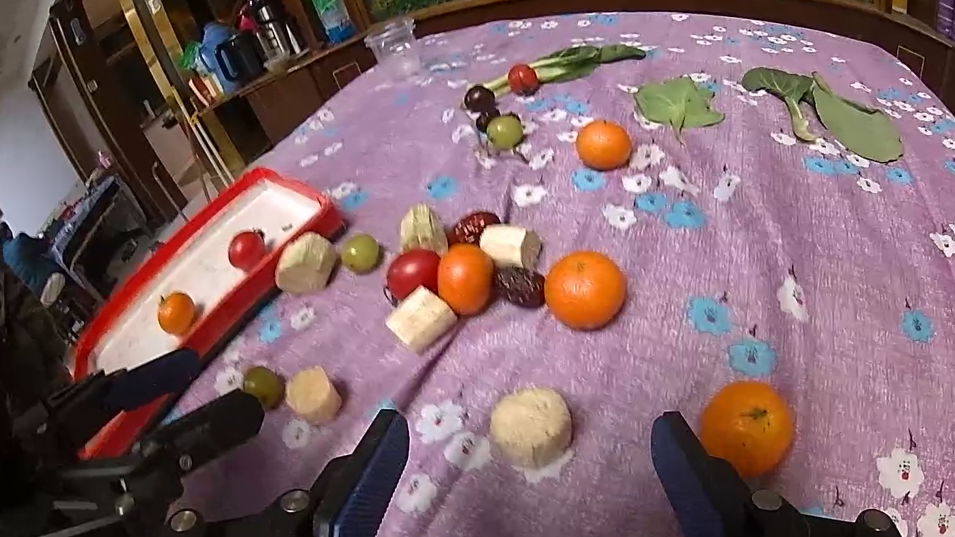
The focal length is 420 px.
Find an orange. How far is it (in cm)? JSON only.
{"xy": [586, 284], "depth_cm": 17.8}
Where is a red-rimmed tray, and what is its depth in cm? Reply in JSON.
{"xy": [248, 210], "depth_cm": 36.5}
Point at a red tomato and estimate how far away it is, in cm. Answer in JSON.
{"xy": [415, 269], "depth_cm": 21.0}
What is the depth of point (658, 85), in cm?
33.9
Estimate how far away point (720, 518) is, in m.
0.07
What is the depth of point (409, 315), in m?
0.19
